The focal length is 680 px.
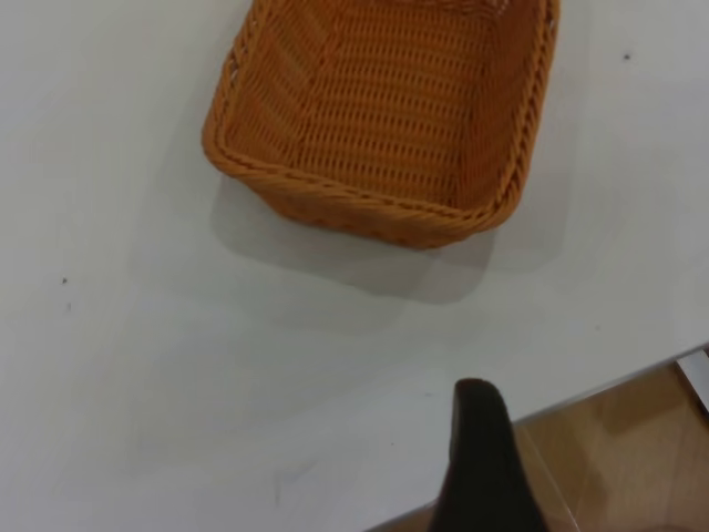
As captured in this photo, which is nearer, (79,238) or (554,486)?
(79,238)

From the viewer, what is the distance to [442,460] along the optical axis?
9.7 centimetres

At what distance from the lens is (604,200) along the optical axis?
500mm

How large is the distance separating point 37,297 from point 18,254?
4.0 centimetres

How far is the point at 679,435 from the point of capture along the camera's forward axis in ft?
4.31

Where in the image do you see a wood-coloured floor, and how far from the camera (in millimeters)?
(630, 444), 1302 millimeters

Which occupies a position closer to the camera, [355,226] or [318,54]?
[355,226]

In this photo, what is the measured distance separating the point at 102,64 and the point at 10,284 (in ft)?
0.67

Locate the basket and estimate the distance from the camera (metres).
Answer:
(383,110), 0.527 metres

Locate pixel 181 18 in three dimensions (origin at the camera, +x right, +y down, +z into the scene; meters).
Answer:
(-0.156, -0.221, 0.591)

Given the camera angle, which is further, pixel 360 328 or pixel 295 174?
pixel 360 328

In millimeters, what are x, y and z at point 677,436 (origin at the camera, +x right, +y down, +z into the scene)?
(603, 311, 1312)

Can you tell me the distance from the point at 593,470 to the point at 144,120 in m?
1.07

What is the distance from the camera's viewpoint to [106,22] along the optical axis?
589 millimetres

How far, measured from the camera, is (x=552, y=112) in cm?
53.3

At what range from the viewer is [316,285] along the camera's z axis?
47.0 cm

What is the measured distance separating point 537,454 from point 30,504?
3.441ft

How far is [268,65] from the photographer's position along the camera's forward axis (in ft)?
1.59

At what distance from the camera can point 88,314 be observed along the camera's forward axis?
1.519 ft
